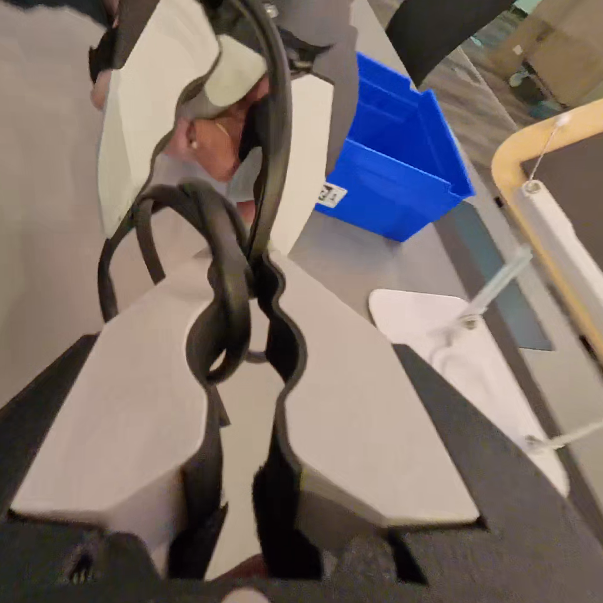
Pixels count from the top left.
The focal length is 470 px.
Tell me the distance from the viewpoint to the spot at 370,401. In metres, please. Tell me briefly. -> Roughly 0.083 m.
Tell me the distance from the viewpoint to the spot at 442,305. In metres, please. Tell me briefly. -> Roughly 0.564 m.
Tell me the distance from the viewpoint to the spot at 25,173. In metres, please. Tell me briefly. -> Roughly 0.371 m.
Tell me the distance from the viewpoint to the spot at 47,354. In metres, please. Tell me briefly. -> Roughly 0.303 m.
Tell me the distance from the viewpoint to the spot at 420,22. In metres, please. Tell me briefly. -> Roughly 1.348 m.
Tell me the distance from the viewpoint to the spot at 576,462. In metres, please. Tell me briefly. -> Roughly 0.533 m.
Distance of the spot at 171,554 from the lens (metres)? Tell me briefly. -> Depth: 0.278 m.
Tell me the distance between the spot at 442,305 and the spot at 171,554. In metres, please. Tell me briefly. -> Around 0.398 m, point to point.
